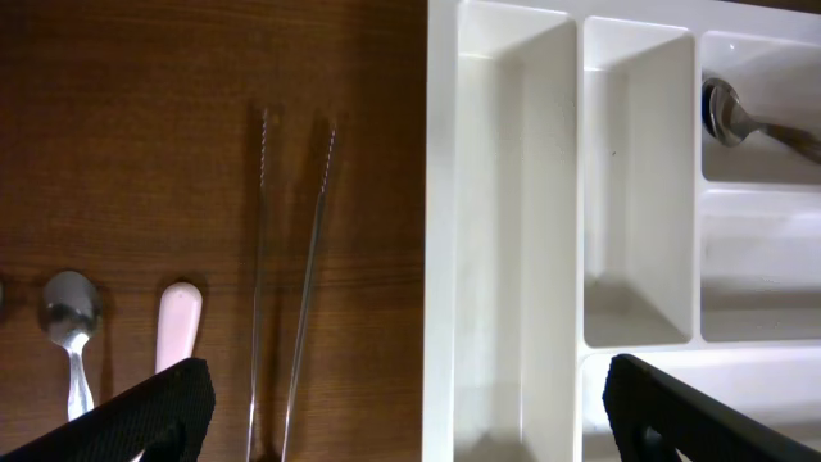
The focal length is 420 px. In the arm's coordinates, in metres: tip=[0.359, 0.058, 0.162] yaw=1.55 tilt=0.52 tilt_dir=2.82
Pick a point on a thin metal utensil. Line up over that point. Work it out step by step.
Thin metal utensil: pixel (323, 188)
Going straight down, the gripper lands at: (362, 296)
Error right in the picture ~ -0.025 m
Error up in the picture ~ 0.068 m
Picture right, in the arm's axes = (cos(yaw), sin(yaw)) = (cos(1.55), sin(1.55)) = (0.021, 1.000)
Picture up, in the arm's axes = (-sin(yaw), cos(yaw)) = (-1.000, 0.021)
Move = error right * picture right + error up * picture up = -0.025 * (0.021, 1.000) + 0.068 * (-1.000, 0.021) = (-0.069, -0.024) m
Goal = tip + move = (0.359, 0.058) + (-0.069, -0.024) = (0.290, 0.034) m
Distance to move = sqrt((-0.069)**2 + (-0.024)**2) = 0.073 m
Already lined up (within 0.02 m)? 0.073 >= 0.02, so no
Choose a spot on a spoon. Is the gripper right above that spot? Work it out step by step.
Spoon: pixel (69, 308)
Going straight down, the gripper lands at: (362, 296)
Error right in the picture ~ -0.164 m
Error up in the picture ~ -0.005 m
Picture right, in the arm's axes = (cos(yaw), sin(yaw)) = (cos(1.55), sin(1.55)) = (0.021, 1.000)
Picture up, in the arm's axes = (-sin(yaw), cos(yaw)) = (-1.000, 0.021)
Move = error right * picture right + error up * picture up = -0.164 * (0.021, 1.000) + (-0.005) * (-1.000, 0.021) = (0.002, -0.164) m
Goal = tip + move = (0.359, 0.058) + (0.002, -0.164) = (0.361, -0.106) m
Distance to move = sqrt(0.002**2 + (-0.164)**2) = 0.164 m
Lined up (within 0.02 m)? 0.164 >= 0.02, so no
